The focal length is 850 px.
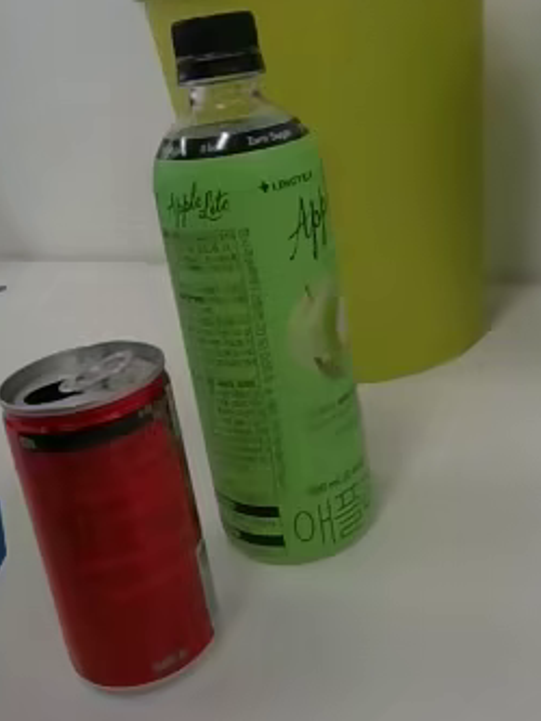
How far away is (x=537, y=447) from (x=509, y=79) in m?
0.274

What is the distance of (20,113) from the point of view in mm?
819

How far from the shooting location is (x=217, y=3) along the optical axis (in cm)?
39.4

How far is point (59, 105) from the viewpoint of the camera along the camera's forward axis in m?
0.787

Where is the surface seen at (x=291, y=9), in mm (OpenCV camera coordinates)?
(9, -165, 382)

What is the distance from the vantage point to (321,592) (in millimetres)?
322

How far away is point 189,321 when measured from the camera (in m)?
0.315

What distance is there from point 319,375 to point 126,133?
0.511 metres

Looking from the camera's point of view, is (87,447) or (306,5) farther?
(306,5)

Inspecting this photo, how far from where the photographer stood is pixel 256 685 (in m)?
0.286

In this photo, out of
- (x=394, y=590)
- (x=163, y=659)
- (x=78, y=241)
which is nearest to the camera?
(x=163, y=659)

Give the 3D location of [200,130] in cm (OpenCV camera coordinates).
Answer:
(-2.4, -8.0, 28.8)

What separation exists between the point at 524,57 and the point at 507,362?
8.18 inches

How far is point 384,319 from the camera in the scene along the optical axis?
465 millimetres

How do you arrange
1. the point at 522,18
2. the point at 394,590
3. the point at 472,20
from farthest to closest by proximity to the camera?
the point at 522,18, the point at 472,20, the point at 394,590

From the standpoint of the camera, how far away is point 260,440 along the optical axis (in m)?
0.317

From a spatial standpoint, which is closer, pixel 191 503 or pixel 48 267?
pixel 191 503

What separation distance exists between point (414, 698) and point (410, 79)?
0.930ft

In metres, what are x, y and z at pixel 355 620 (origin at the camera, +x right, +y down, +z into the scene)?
(0.030, 0.089, 0.306)

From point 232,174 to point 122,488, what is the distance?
10.7 cm

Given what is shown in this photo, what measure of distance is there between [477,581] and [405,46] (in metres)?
0.251

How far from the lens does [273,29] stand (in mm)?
389

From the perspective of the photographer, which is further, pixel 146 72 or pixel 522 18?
pixel 146 72
